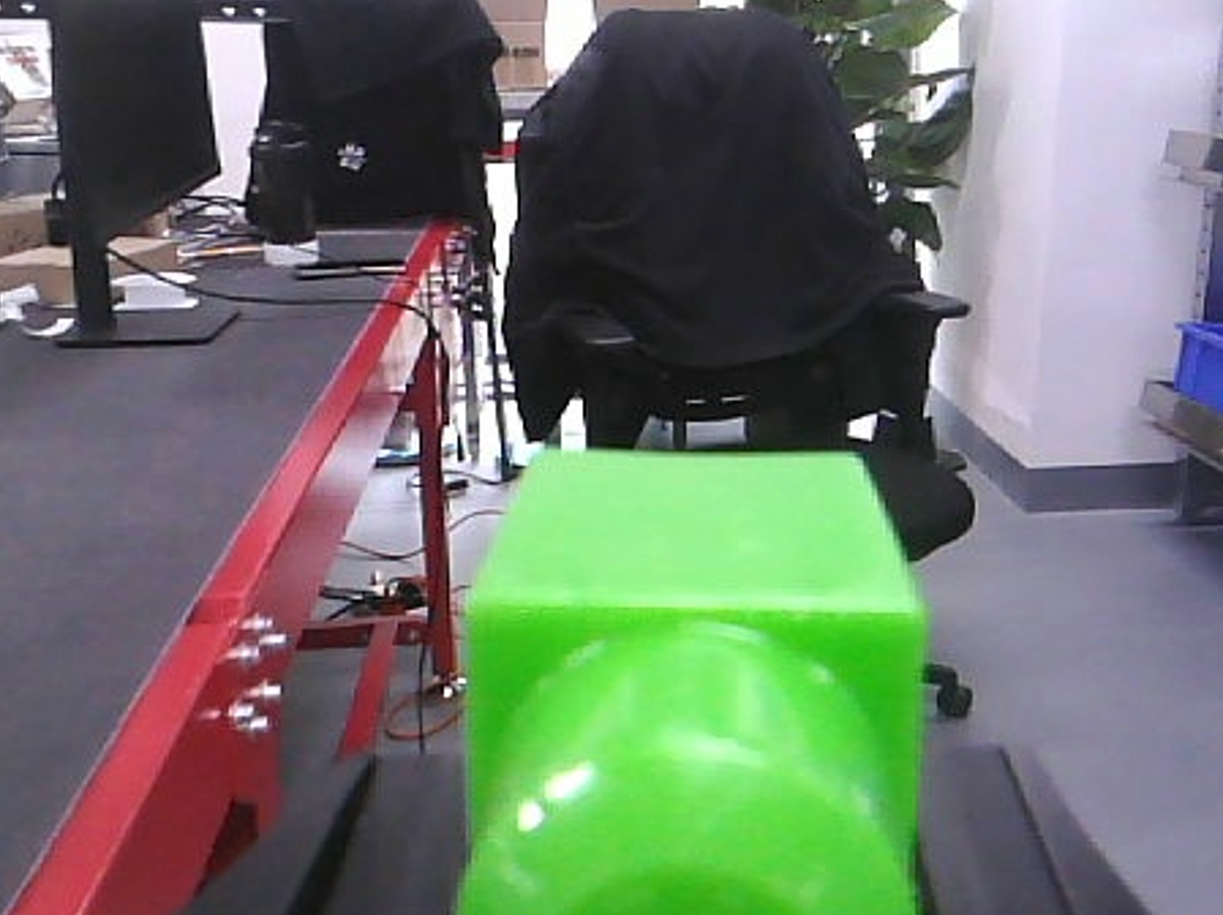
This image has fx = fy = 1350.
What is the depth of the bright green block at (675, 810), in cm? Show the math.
True size ≈ 2.8 cm
Endpoints: (471, 807), (913, 815)
Size in the image = sqrt((913 - 471)^2 + (815 - 807)^2) = 442 px
Depth = focal length * true size / size in the image = 1350 * 2.8 / 442 = 8.6 cm
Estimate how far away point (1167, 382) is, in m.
2.96
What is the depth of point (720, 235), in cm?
226.0
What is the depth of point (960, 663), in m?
2.43
